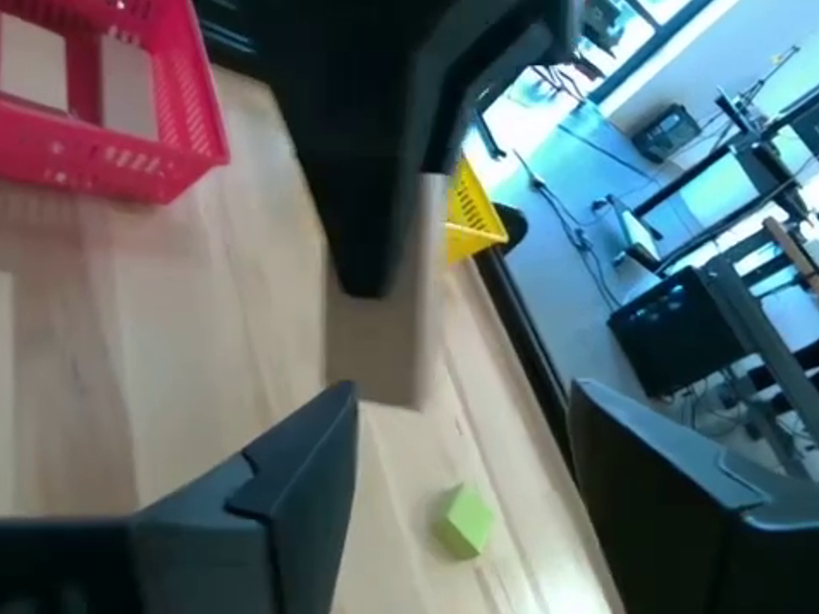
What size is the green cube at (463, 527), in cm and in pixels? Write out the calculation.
True size: about 3.7 cm
Edges: (449, 553), (480, 497)
Apparent size = sqrt((480 - 449)^2 + (553 - 497)^2) = 64 px
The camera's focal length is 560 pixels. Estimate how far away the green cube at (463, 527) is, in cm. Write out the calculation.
Distance = focal length * true size / apparent size = 560 * 3.7 / 64 = 32.4 cm
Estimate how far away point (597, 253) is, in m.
3.283
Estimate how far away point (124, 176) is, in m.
0.291
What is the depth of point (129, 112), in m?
0.324
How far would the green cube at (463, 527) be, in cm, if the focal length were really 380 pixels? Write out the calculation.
Distance = focal length * true size / apparent size = 380 * 3.7 / 64 = 22.0 cm
